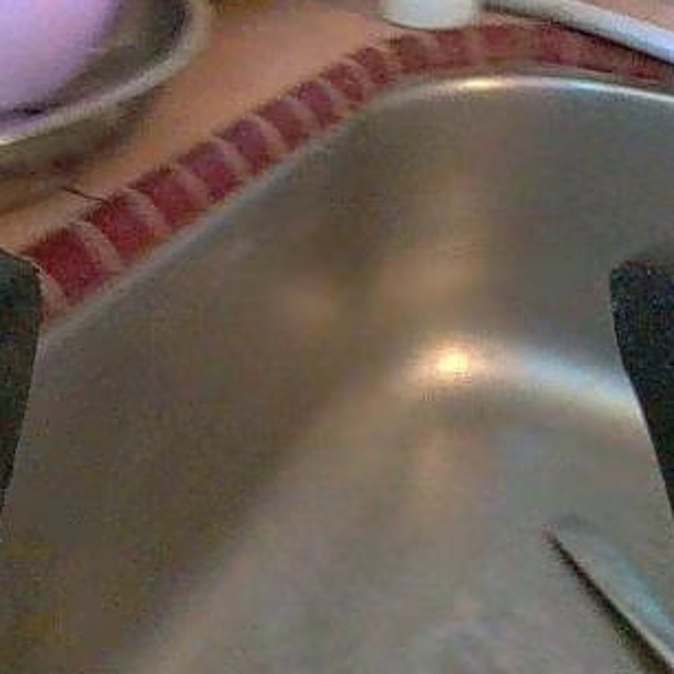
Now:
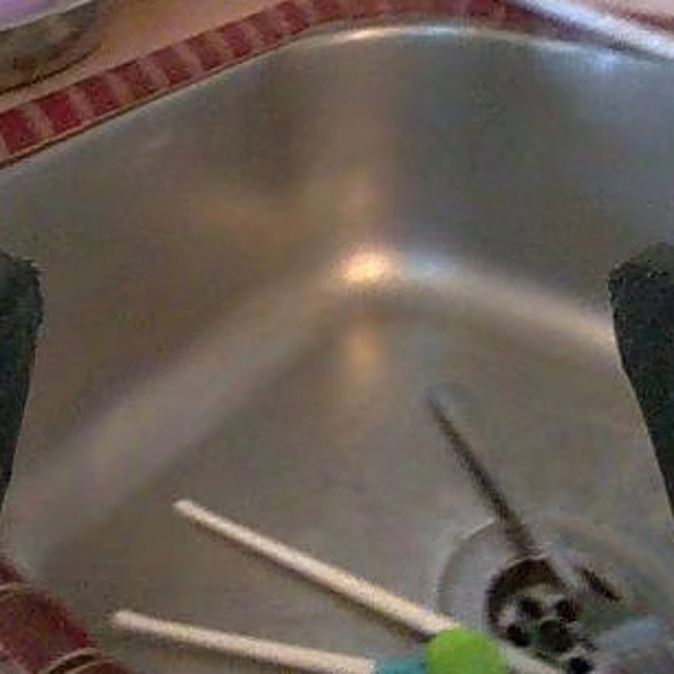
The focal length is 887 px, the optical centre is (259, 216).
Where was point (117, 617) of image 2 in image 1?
out of view
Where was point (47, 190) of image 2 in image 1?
[110, 340]
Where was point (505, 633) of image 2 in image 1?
out of view
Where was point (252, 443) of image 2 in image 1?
[348, 617]
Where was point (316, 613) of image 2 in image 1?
out of view
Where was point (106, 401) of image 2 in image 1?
[170, 590]
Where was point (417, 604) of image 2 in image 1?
out of view
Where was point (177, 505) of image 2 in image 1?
out of view
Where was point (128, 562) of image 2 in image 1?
out of view
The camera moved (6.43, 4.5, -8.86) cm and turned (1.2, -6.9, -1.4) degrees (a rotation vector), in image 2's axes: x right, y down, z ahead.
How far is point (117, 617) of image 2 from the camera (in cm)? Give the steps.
In image 1: out of view, so can't triangulate
Depth by eye ≈ 31.5 cm
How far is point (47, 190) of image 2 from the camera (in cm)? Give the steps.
In image 1: (110, 340)
Lens distortion: small
With the camera's turn undone = (110, 340) rotated by (-1.2, 6.9, 1.4) degrees = (215, 355)
Shift in x = 215 − 47 = 168 px
Pixels from centre = 215 − 259 = -44 px
Depth = (focal length × move right − pixels from centre × move ahead) / shift = (887 × 6.43 − (-44) × (-8.86)) / 168 = (5703.41 − 389.84) / 168 = 5313.57 / 168 = 31.6 cm
